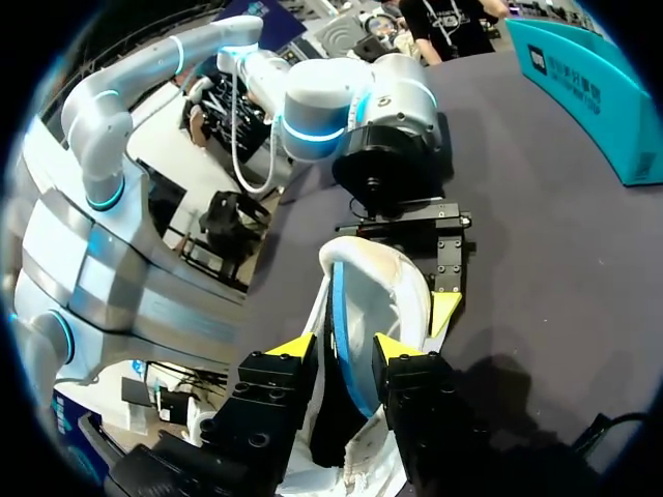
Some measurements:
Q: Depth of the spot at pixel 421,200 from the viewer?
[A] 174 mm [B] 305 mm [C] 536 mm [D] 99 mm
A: [A]
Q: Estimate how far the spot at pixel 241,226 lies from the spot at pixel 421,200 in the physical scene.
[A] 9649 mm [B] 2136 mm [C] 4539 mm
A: [B]
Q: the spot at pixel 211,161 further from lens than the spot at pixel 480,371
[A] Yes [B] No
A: [A]
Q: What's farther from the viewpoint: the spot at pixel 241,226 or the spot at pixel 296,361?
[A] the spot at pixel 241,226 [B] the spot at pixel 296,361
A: [A]
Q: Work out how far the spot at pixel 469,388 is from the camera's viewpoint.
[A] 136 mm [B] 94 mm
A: [A]
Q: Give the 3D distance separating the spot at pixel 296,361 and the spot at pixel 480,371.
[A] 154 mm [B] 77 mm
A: [A]
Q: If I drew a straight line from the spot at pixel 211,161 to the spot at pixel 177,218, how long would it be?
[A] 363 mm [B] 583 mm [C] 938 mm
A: [C]
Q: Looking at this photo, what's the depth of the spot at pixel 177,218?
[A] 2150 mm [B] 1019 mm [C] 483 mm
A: [A]
